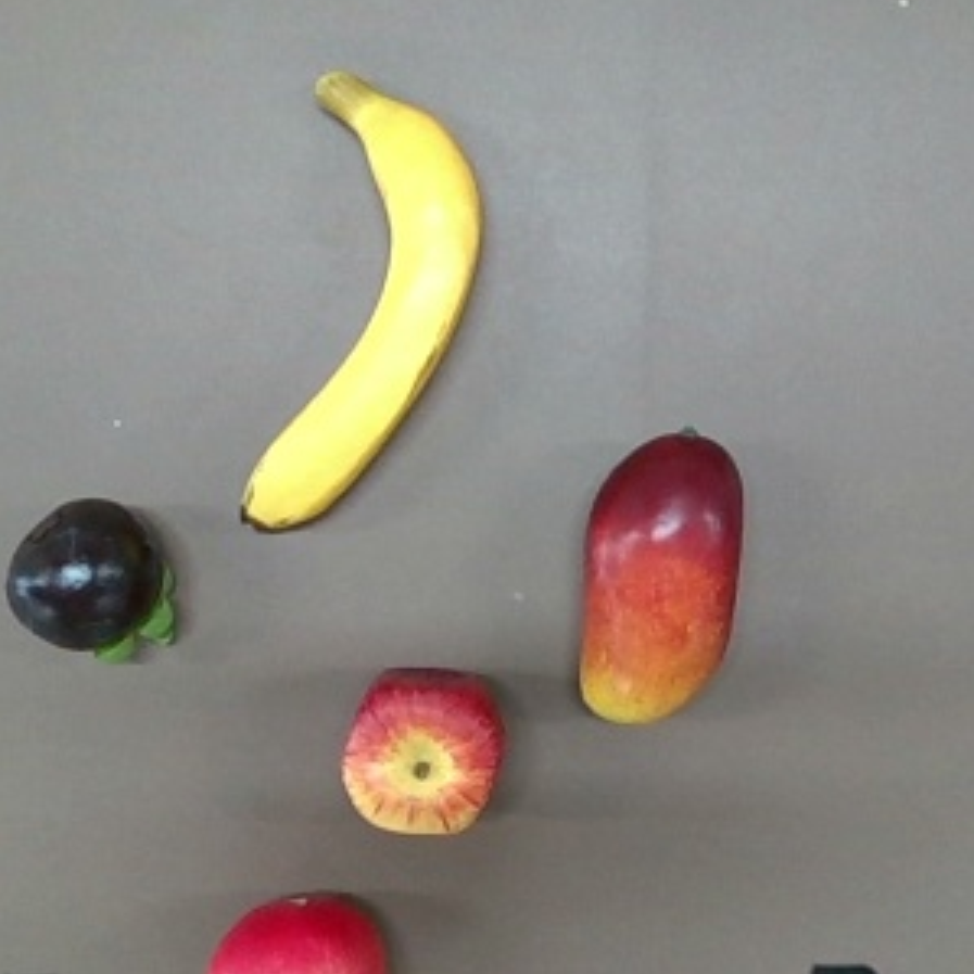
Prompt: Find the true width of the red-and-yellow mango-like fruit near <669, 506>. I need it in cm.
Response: To fit around the red-and-yellow mango-like fruit near <669, 506>, the fingers should spread 6.1 cm.

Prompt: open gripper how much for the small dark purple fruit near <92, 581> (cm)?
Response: From the image, the width of the small dark purple fruit near <92, 581> is estimated at 6.4 cm.

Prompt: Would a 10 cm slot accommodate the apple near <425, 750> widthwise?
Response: Yes.

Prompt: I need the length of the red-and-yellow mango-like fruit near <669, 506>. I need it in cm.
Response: The longest visible dimension of the red-and-yellow mango-like fruit near <669, 506> is 11.6 cm.

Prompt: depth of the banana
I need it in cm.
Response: From the viewpoint of this photo, the banana is 51.1 cm away.

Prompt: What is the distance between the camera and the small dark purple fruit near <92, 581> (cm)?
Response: The small dark purple fruit near <92, 581> lies at roughly 50.0 cm from the camera.

